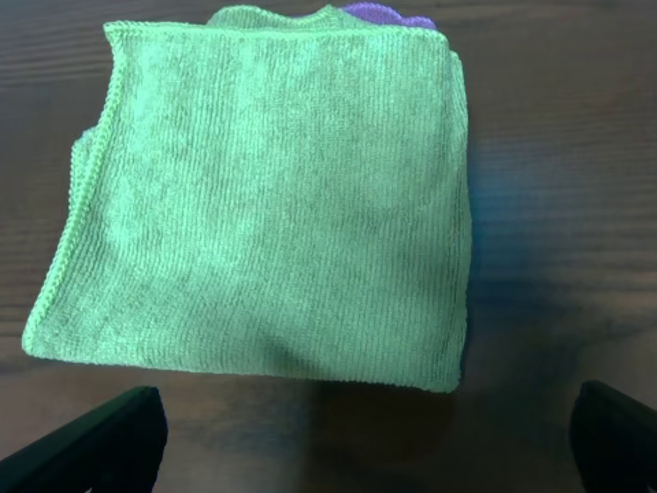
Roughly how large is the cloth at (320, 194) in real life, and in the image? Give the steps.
True size ≈ 15.5 cm
Edges: (72, 174), (466, 206)
Apparent size = √((466 - 72)² + (206 - 174)²) = 395 px
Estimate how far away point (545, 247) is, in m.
0.189
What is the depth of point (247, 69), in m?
0.169
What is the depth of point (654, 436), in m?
0.067
